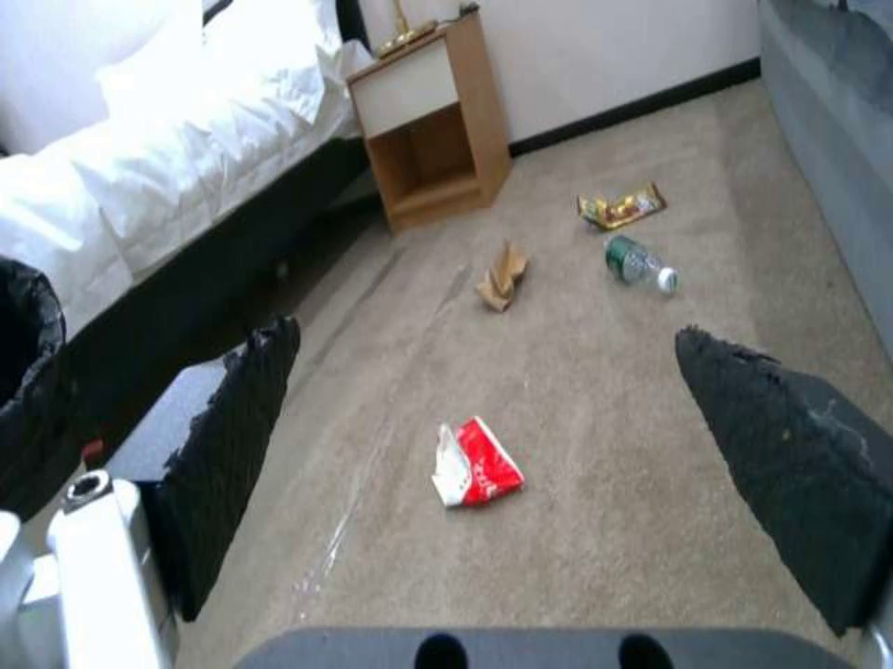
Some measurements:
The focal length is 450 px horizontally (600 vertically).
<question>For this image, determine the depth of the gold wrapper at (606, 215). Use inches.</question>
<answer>around 43 inches</answer>
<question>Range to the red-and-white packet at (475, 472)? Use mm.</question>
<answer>around 669 millimeters</answer>
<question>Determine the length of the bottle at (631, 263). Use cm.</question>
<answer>around 15 centimeters</answer>
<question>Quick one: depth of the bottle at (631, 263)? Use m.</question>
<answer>around 0.86 meters</answer>
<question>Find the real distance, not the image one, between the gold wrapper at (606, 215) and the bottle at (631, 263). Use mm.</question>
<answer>around 275 millimeters</answer>
